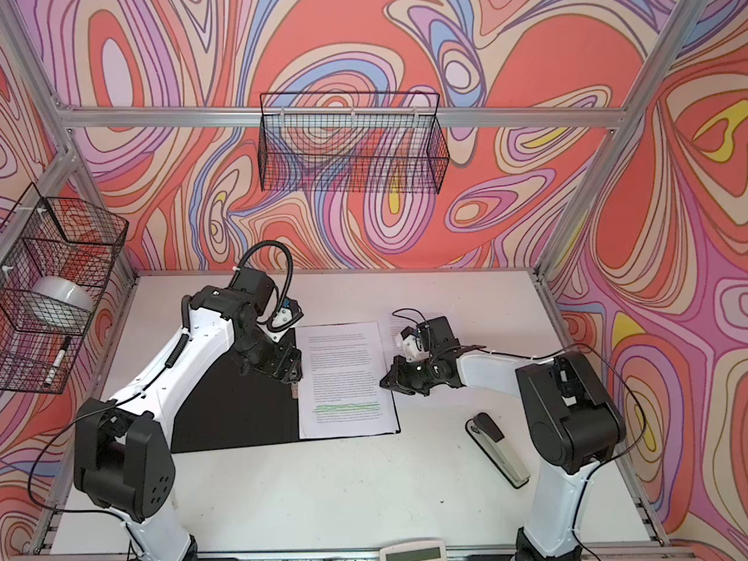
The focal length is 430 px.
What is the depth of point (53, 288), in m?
0.751
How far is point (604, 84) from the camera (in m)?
0.901
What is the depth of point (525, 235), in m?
1.209
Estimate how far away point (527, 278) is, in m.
1.239
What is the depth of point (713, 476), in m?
0.735
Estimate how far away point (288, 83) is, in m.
0.895
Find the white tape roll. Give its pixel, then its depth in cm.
(82, 297), 75.5 cm
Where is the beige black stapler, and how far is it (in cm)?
(481, 425), 89.7 cm
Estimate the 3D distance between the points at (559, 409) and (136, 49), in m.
0.958
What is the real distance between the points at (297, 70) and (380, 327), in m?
0.608
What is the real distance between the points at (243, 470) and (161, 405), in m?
0.458
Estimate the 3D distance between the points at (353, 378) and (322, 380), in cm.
7.1
